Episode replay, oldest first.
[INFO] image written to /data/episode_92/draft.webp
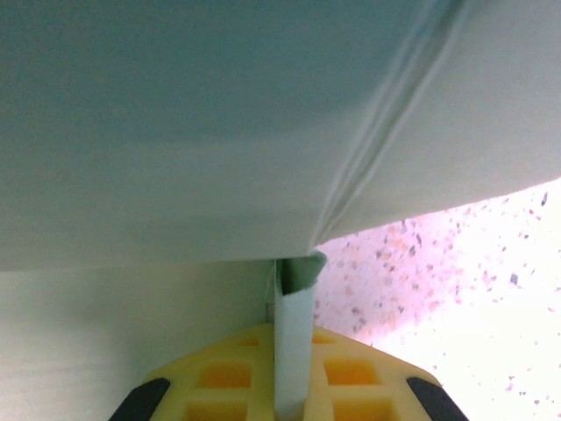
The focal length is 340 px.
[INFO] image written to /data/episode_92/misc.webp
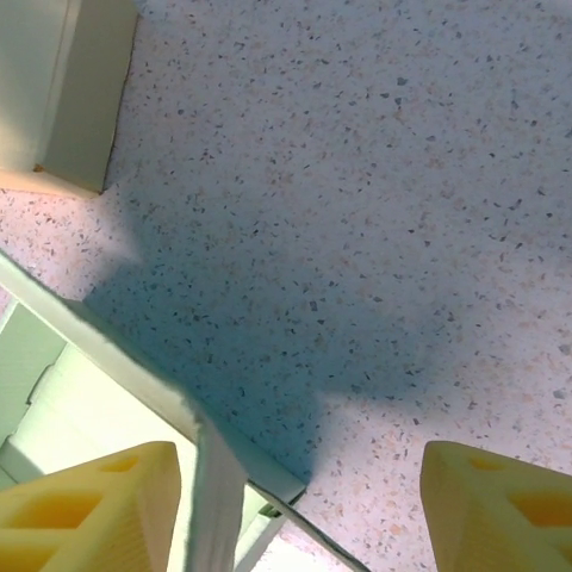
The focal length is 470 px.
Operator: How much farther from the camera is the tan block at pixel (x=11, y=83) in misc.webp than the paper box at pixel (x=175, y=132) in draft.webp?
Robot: 141 millimetres.
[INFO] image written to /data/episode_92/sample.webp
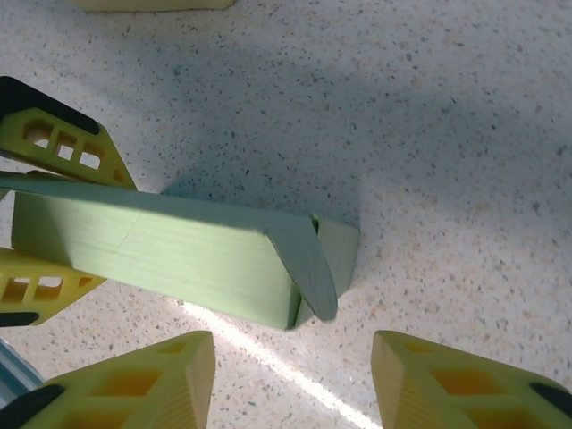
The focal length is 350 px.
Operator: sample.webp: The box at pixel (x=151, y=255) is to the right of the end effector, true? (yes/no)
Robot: No.
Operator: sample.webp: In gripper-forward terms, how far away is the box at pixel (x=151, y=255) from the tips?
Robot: Approximately 49 millimetres.
